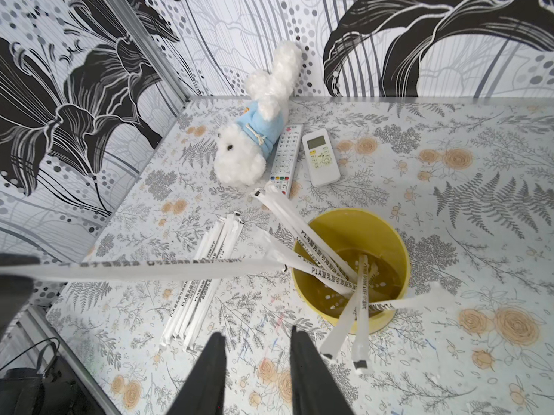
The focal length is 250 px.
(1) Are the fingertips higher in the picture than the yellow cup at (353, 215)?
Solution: No.
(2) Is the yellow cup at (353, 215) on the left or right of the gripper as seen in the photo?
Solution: Right.
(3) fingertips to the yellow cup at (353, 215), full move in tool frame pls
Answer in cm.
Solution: Right 10.6 cm, down 5.2 cm, forward 18.6 cm.
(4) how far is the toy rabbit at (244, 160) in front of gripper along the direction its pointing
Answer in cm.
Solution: 41.6 cm.
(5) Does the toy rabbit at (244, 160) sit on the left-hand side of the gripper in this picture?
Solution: Yes.
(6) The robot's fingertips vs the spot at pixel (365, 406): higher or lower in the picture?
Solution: Higher.
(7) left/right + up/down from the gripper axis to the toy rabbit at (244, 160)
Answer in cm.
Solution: Left 3.2 cm, down 6.5 cm.
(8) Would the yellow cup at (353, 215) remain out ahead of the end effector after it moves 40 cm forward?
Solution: No.
